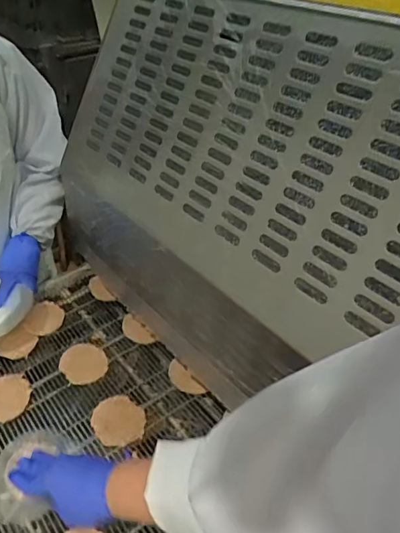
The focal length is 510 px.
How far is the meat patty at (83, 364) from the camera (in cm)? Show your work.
Endpoints: (58, 364), (108, 364)
Real size: about 7.6 cm
Size in the image = 108 - 58 = 50 px
Depth = focal length * real size / size in the image = 510 * 7.6 / 50 = 77.5 cm
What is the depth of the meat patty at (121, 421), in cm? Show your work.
Endpoints: (90, 421), (146, 421)
Real size: about 7.6 cm
Size in the image = 146 - 90 = 56 px
Depth = focal length * real size / size in the image = 510 * 7.6 / 56 = 69.2 cm
